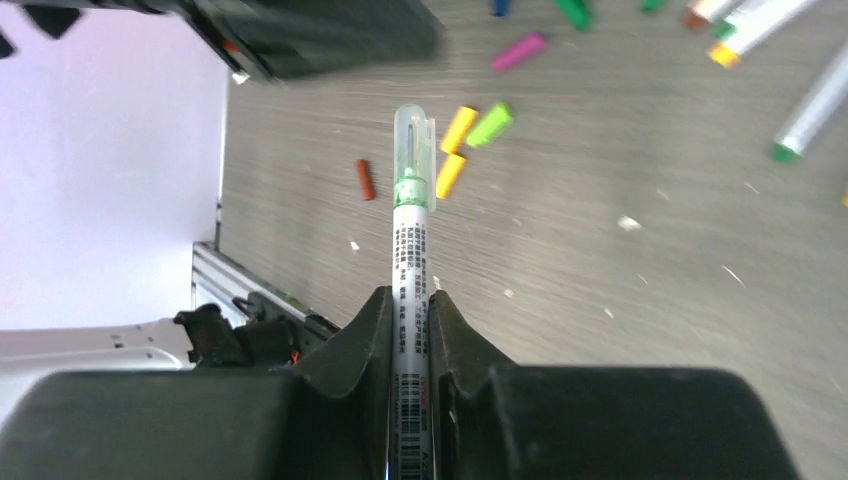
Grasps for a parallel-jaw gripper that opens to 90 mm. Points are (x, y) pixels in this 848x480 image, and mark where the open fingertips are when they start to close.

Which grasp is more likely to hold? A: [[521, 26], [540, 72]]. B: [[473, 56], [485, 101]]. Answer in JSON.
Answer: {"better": "A", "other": "misses"}

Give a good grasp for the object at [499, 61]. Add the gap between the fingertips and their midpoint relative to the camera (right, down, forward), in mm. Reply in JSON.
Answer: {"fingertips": [[515, 35], [526, 74]], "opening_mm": 32, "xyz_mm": [77, -143, 323]}

